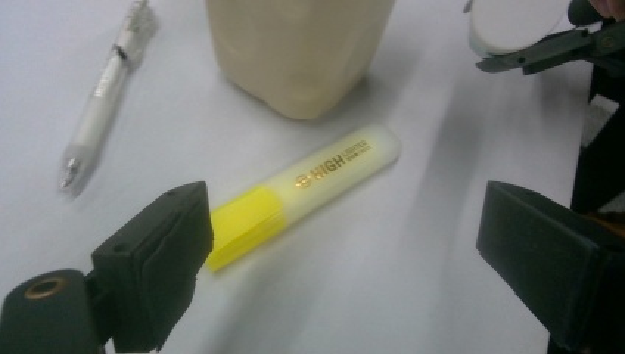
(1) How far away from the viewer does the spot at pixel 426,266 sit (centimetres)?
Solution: 16.1
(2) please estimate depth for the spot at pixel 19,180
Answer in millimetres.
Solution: 151
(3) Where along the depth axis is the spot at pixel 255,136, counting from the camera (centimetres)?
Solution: 18.4
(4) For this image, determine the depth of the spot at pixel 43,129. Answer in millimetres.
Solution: 166
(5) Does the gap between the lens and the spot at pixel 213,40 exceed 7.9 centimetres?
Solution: Yes.
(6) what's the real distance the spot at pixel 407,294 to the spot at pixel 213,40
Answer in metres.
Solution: 0.167
